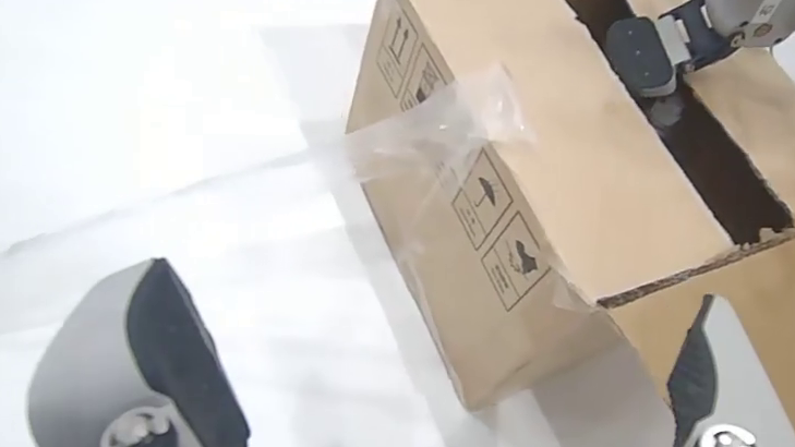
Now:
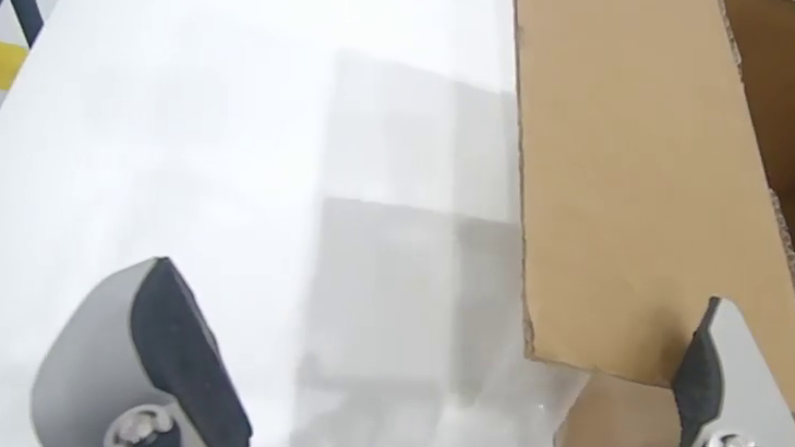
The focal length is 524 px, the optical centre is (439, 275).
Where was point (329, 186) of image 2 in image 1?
hidden
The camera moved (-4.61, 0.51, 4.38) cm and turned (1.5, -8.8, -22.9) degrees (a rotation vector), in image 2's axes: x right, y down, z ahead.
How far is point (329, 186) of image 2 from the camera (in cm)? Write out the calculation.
Same point in image 1: hidden, so can't triangulate
Depth ≈ 30.5 cm
